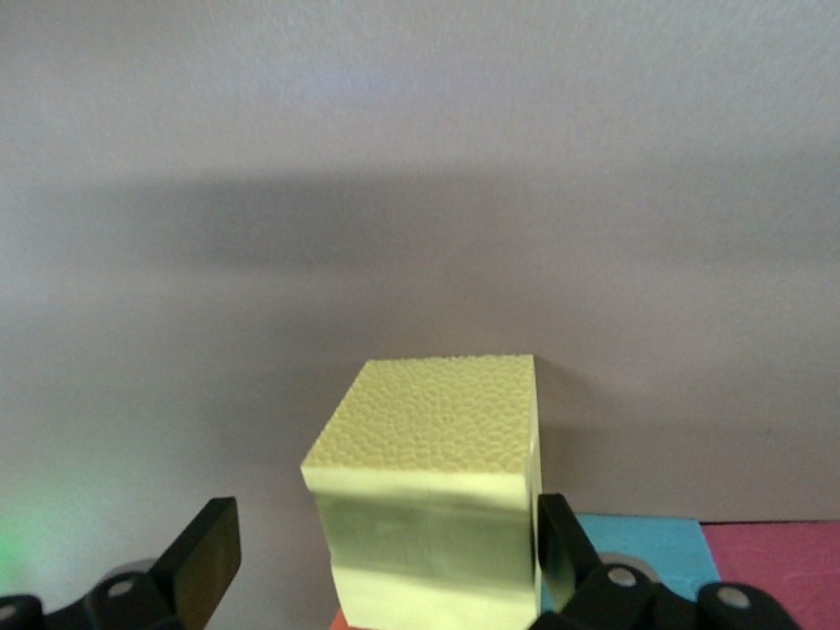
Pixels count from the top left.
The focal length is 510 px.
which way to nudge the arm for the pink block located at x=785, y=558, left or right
right

